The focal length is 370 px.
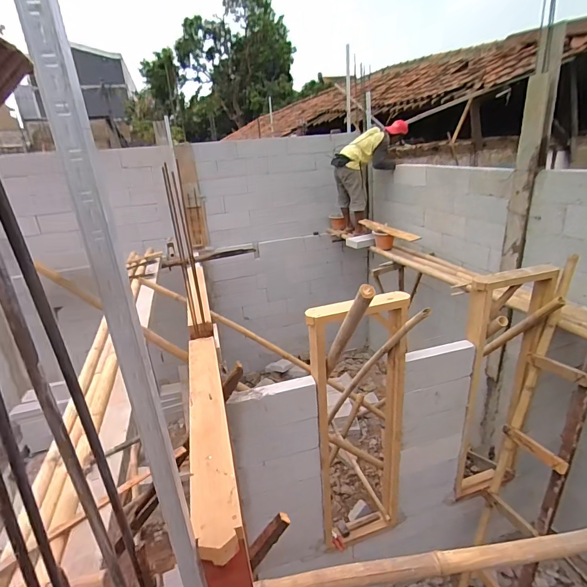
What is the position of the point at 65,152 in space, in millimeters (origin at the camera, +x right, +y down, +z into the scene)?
(-269, -166, 435)

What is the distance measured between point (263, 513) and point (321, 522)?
0.376 meters

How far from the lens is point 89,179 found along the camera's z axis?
44.9 cm

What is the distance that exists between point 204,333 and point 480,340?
1.375 meters

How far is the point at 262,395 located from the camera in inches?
65.63

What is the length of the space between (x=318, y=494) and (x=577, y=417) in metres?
1.362

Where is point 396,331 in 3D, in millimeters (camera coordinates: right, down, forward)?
(491, 180, 1749)

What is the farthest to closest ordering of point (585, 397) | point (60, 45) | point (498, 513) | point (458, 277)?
point (458, 277) → point (498, 513) → point (585, 397) → point (60, 45)

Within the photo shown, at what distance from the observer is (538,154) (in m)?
2.165

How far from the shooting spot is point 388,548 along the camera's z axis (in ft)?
7.014

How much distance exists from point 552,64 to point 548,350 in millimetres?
1553

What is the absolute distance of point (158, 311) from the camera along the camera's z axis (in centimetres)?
254.7

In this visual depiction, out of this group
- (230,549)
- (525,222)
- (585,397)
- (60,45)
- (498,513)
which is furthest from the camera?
(525,222)

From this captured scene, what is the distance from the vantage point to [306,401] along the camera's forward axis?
175.2 centimetres

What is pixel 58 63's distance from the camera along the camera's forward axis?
40.0 centimetres

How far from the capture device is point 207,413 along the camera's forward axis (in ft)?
3.495

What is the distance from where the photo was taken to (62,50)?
39.9 cm

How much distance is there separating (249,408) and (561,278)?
176.9 cm

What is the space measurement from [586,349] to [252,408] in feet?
5.408

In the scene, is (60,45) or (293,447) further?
(293,447)

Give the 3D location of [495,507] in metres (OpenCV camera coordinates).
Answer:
(1.149, 1.217, 2.094)

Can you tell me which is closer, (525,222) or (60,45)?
(60,45)
